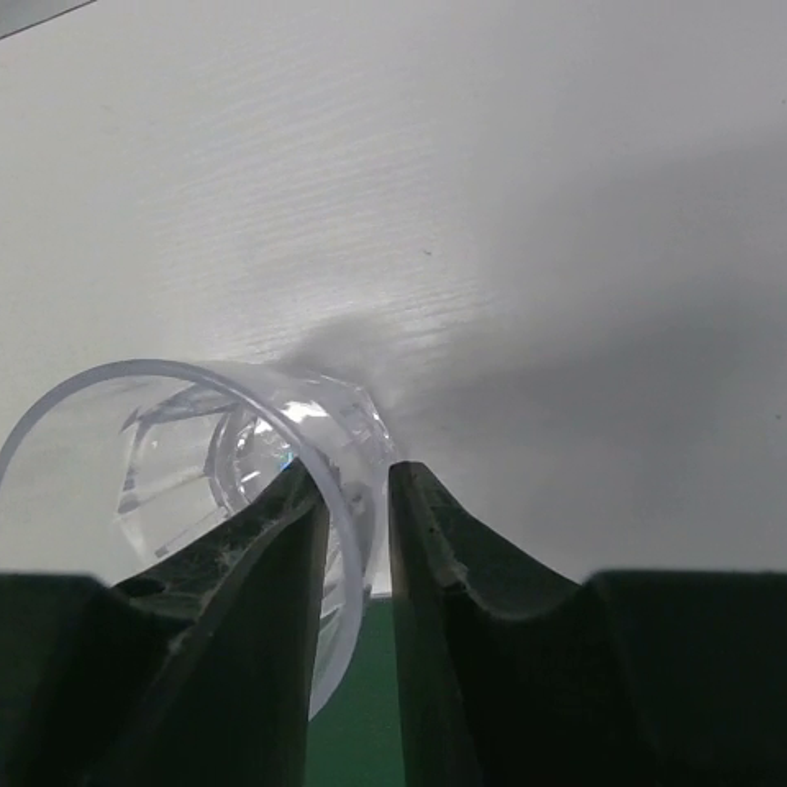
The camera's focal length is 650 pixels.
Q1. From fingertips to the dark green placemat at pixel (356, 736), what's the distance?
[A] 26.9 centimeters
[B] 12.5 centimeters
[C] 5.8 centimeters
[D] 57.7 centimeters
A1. [B]

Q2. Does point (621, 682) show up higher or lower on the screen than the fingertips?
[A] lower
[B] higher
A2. [A]

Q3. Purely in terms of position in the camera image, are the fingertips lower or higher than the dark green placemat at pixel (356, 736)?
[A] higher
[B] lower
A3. [A]

